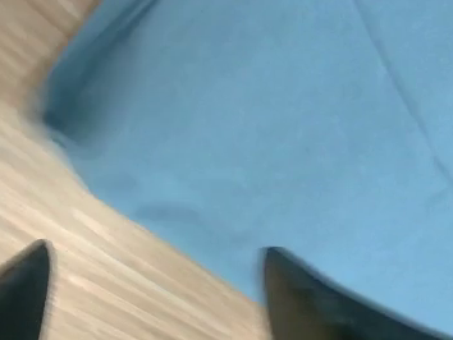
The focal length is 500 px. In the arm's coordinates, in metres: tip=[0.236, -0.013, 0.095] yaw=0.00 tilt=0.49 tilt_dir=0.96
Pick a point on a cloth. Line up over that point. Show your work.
Cloth: pixel (325, 70)
Where the gripper would land: (105, 148)
Error right in the image ≈ 0.104 m
Error up in the image ≈ 0.028 m
Image right, in the arm's axes = (cos(yaw), sin(yaw)) = (cos(0.00), sin(0.00)) = (1.000, 0.000)
Image up, in the arm's axes = (-sin(yaw), cos(yaw)) = (0.000, 1.000)
Move = error right × image right + error up × image up = 0.104 × (1.000, 0.000) + 0.028 × (0.000, 1.000) = (0.104, 0.028) m
New position = tip + move = (0.236, -0.013) + (0.104, 0.028) = (0.340, 0.015) m
Length of the move = √(0.104² + 0.028²) = 0.108 m
Lined up before the move (within 0.02 m)? 0.108 ≥ 0.02, so no
